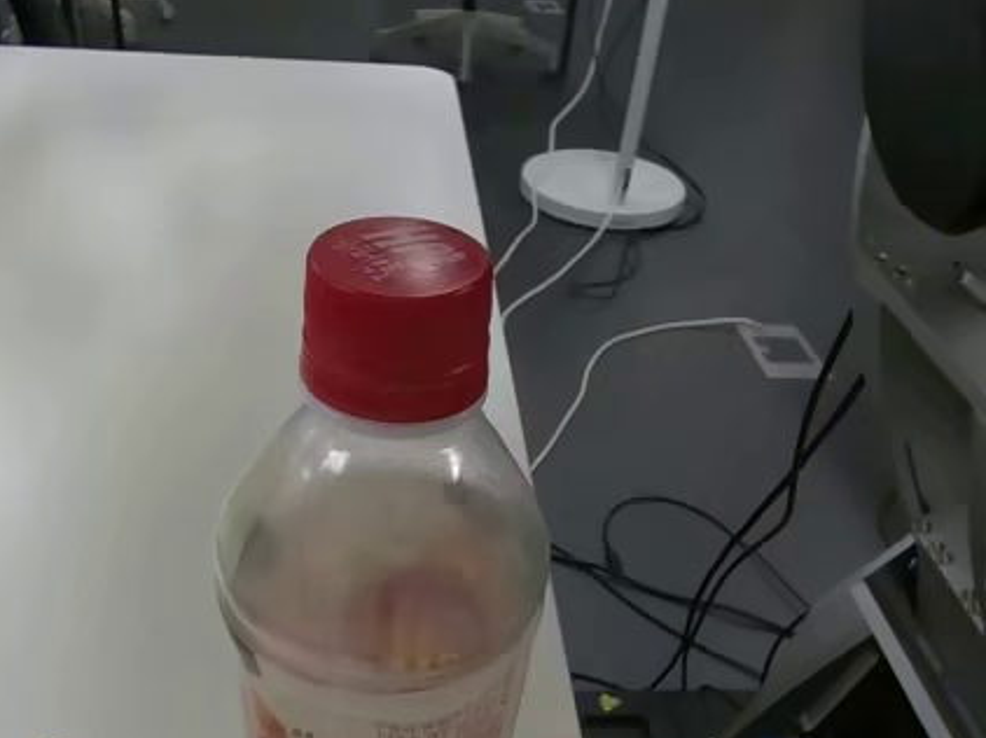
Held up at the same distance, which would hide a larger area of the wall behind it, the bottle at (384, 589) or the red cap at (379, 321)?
The bottle
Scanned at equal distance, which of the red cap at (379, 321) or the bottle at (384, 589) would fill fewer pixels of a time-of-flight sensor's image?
The red cap
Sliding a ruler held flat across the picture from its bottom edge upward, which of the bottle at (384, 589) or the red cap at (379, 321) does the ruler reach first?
The bottle
